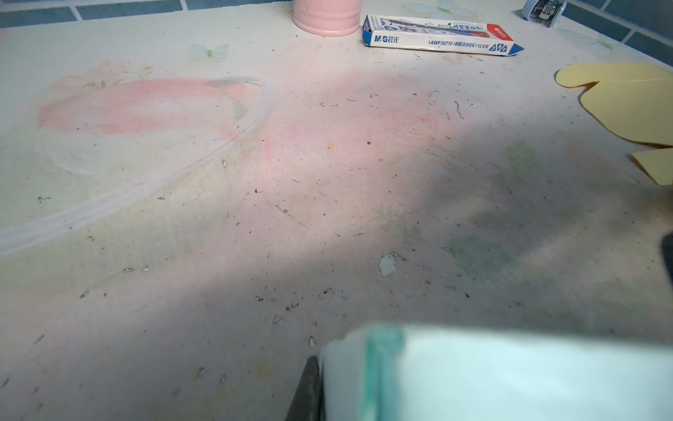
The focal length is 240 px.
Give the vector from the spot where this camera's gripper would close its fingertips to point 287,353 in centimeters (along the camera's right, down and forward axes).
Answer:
(-1.9, 0.7, 2.4)

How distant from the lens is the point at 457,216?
16.9 centimetres

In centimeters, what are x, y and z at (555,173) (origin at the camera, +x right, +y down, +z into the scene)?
(19.3, -4.4, 20.0)

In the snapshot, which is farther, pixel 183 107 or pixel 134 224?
pixel 183 107

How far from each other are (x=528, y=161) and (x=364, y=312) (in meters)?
0.198

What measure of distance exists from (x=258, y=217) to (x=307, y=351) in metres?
0.084

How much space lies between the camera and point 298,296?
132mm

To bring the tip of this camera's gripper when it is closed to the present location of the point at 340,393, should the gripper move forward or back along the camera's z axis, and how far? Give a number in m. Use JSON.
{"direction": "back", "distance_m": 0.017}

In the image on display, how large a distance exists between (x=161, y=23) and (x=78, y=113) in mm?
175

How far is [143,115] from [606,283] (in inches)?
14.24

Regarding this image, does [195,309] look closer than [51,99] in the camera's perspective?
Yes

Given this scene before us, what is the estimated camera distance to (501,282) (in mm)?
145

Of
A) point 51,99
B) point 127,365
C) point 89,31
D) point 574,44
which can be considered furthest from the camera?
point 574,44

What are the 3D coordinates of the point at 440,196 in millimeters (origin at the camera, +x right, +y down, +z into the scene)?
(85, -23, 177)

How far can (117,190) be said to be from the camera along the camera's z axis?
16.1 centimetres

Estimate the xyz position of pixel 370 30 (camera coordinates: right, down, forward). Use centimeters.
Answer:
(5.3, -22.9, 29.0)

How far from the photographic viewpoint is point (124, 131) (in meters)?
0.192

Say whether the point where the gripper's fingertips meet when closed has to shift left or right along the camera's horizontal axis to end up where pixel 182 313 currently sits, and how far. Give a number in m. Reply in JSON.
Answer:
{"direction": "left", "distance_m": 0.076}

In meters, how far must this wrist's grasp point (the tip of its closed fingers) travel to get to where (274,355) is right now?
0.035

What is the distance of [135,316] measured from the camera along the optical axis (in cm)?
12.2

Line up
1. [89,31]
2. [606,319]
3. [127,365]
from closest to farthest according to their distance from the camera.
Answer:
[127,365] < [606,319] < [89,31]

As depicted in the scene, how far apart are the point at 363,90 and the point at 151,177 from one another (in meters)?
0.206

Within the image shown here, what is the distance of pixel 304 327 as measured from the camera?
0.408ft

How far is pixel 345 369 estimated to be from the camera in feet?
0.295

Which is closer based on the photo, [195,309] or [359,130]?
[195,309]

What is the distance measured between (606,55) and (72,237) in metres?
0.623

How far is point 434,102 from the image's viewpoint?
243 mm
